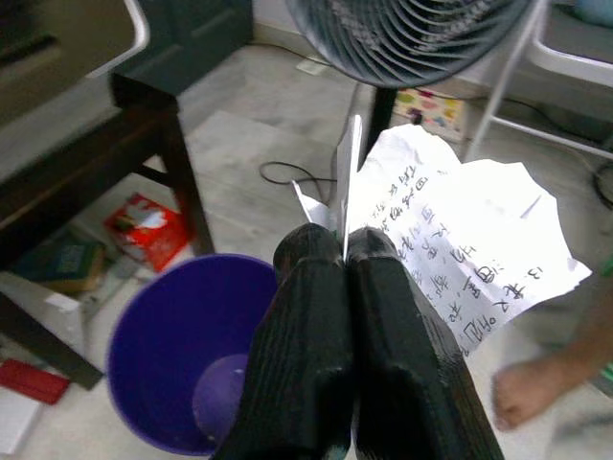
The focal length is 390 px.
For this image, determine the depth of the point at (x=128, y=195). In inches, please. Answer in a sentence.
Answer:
Measured from the camera, the point at (x=128, y=195) is 40.4 in away.
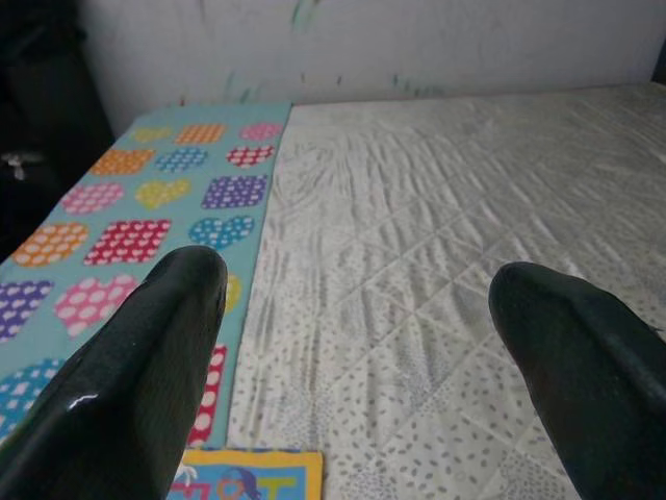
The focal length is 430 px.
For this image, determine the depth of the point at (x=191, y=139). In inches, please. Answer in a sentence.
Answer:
Measured from the camera, the point at (x=191, y=139) is 46.4 in away.
